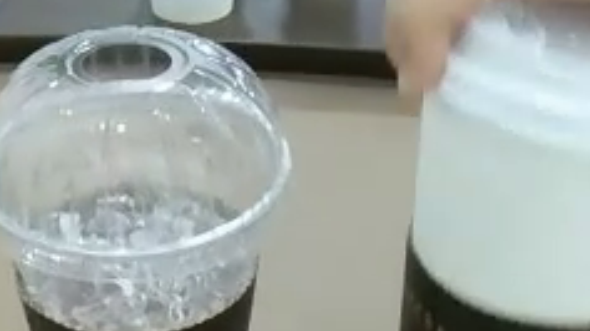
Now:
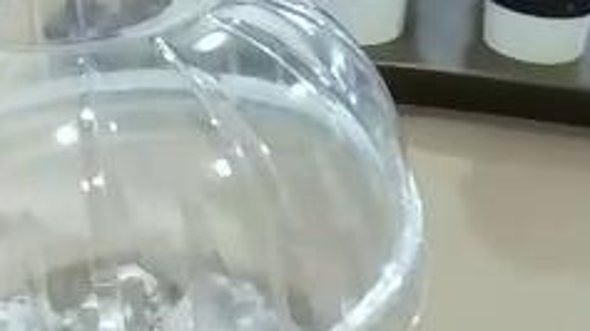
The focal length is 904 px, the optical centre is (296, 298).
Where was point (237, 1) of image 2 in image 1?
[195, 57]
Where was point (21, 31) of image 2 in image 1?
[95, 76]
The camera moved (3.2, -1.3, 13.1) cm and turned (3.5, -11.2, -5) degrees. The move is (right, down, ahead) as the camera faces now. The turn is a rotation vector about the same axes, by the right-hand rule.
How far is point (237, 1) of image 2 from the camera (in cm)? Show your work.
Match in image 1: (195, 57)
Lens distortion: too large to triangulate
Depth by eye ≈ 11.1 cm
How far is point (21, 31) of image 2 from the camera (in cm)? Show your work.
Match in image 1: (95, 76)
Lens distortion: too large to triangulate
Depth by eye ≈ 10.7 cm
